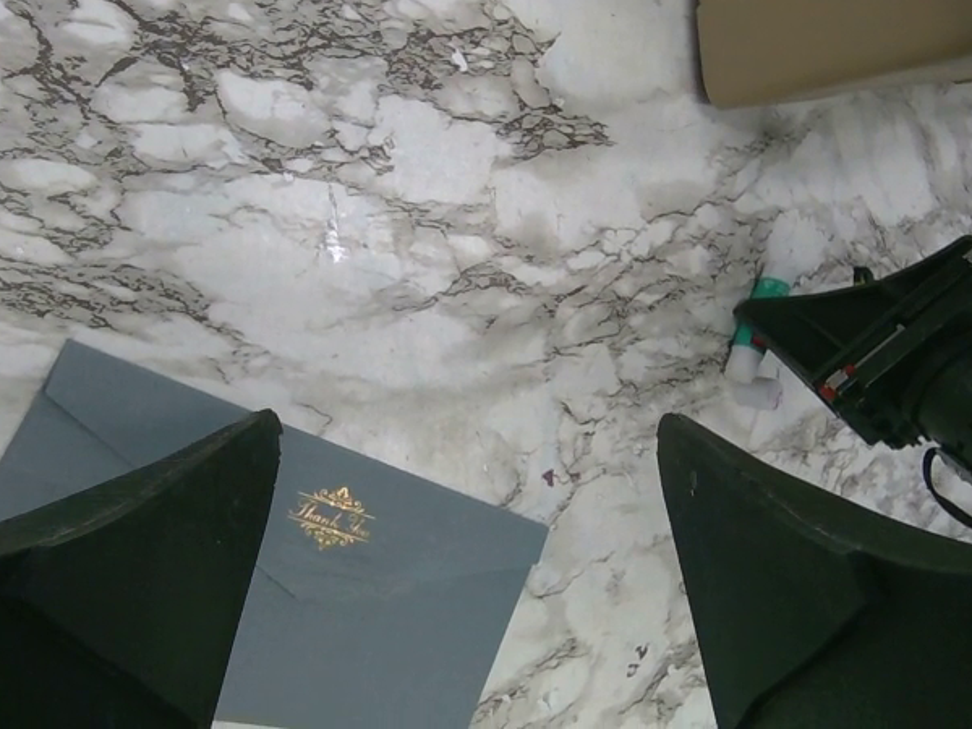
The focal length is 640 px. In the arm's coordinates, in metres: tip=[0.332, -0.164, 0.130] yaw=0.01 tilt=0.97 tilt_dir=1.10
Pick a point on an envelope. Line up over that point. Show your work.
Envelope: at (387, 584)
Spot straight below the gripper: (309, 382)
Error right in the picture ≈ 0.033 m
Error up in the picture ≈ -0.088 m
Picture right, in the arm's axes = (cos(yaw), sin(yaw)) = (cos(0.01), sin(0.01)) = (1.000, 0.010)
Picture up, in the arm's axes = (-sin(yaw), cos(yaw)) = (-0.010, 1.000)
Move = error right × picture right + error up × picture up = 0.033 × (1.000, 0.010) + (-0.088) × (-0.010, 1.000) = (0.034, -0.088) m
Goal = tip + move = (0.332, -0.164) + (0.034, -0.088) = (0.366, -0.252) m
Distance to move = √(0.034² + (-0.088)²) = 0.094 m
Lined up before moving (within 0.02 m)? 0.094 ≥ 0.02, so no
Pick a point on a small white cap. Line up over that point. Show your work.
Small white cap: at (758, 396)
Spot straight below the gripper: (309, 382)
Error right in the picture ≈ 0.271 m
Error up in the picture ≈ -0.023 m
Picture right, in the arm's axes = (cos(yaw), sin(yaw)) = (cos(0.01), sin(0.01)) = (1.000, 0.010)
Picture up, in the arm's axes = (-sin(yaw), cos(yaw)) = (-0.010, 1.000)
Move = error right × picture right + error up × picture up = 0.271 × (1.000, 0.010) + (-0.023) × (-0.010, 1.000) = (0.271, -0.020) m
Goal = tip + move = (0.332, -0.164) + (0.271, -0.020) = (0.603, -0.184) m
Distance to move = √(0.271² + (-0.020)²) = 0.272 m
Lined up before moving (within 0.02 m)? 0.272 ≥ 0.02, so no
